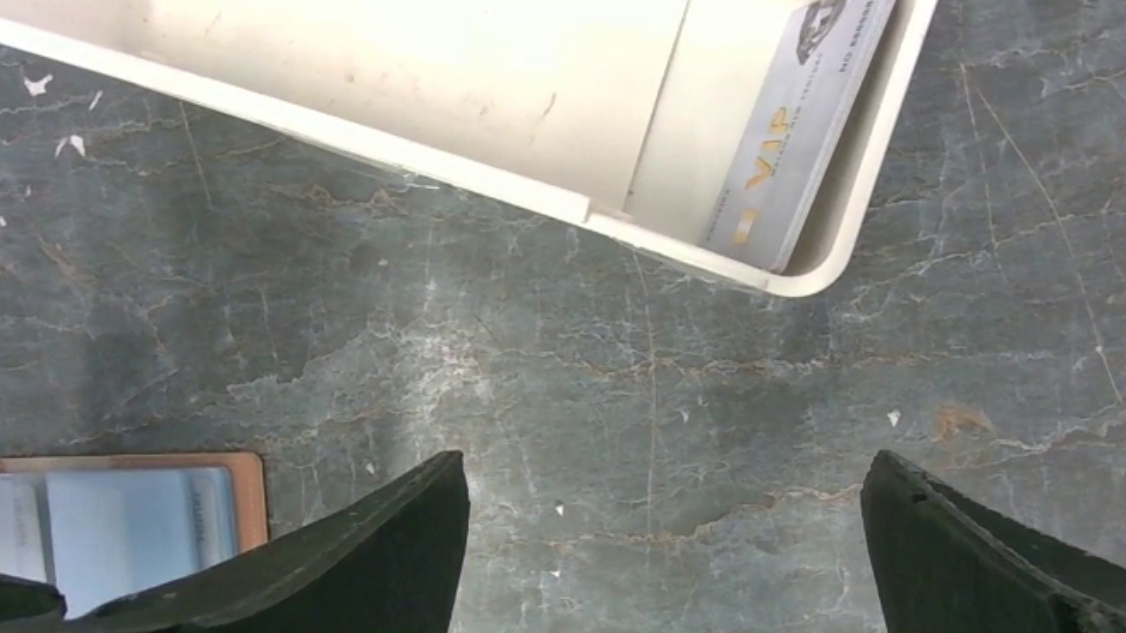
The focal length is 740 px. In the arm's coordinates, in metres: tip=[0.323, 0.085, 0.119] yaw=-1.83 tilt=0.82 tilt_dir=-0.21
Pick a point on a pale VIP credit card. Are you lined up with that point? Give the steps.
Pale VIP credit card: at (835, 28)
Spot straight below the gripper: (687, 405)
Gap right in the picture ≈ 0.045 m
Gap up in the picture ≈ 0.114 m
Picture right, in the arm's axes = (cos(yaw), sin(yaw)) = (cos(-1.83), sin(-1.83)) = (-0.256, -0.967)
Picture up, in the arm's axes = (-sin(yaw), cos(yaw)) = (0.967, -0.256)
Move = gap right * picture right + gap up * picture up = 0.045 * (-0.256, -0.967) + 0.114 * (0.967, -0.256) = (0.099, -0.073) m
New position = tip + move = (0.323, 0.085) + (0.099, -0.073) = (0.422, 0.012) m
Length of the move = sqrt(0.099^2 + (-0.073)^2) = 0.123 m
Lined up (within 0.02 m)? 0.123 >= 0.02, so no
